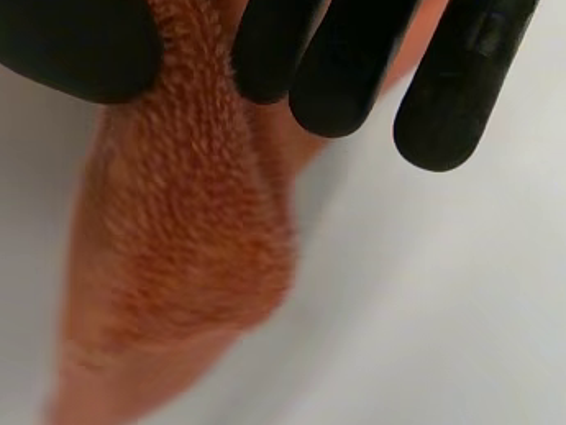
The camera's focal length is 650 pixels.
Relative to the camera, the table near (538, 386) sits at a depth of 8.9 inches.
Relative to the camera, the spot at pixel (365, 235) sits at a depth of 8.1 inches.
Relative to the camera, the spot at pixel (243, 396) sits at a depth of 7.0 inches.
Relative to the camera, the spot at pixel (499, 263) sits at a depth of 9.0 inches.
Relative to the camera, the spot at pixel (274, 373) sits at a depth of 7.2 inches.
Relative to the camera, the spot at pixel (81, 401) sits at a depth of 6.3 inches.
